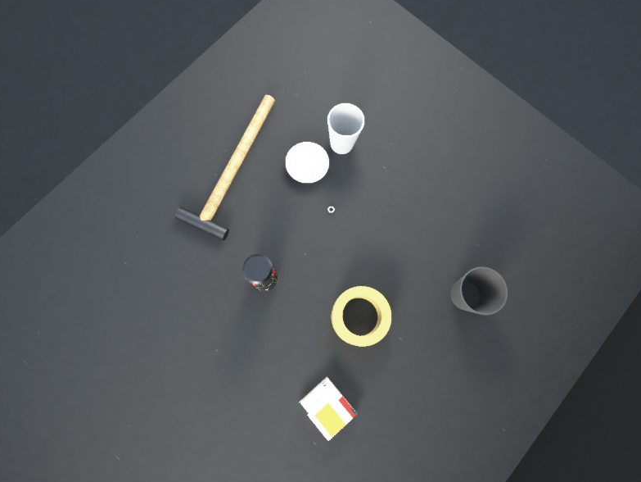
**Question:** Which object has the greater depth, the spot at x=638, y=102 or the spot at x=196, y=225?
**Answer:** the spot at x=638, y=102

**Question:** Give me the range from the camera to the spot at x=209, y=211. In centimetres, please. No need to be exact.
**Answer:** 87 centimetres

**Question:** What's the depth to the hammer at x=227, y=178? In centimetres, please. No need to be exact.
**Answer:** 88 centimetres

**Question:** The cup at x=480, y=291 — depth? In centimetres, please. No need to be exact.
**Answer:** 86 centimetres

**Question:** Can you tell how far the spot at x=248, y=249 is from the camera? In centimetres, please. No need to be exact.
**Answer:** 88 centimetres

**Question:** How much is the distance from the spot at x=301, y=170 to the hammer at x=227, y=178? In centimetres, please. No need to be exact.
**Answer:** 16 centimetres

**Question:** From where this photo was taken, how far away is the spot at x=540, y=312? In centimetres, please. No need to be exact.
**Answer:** 87 centimetres

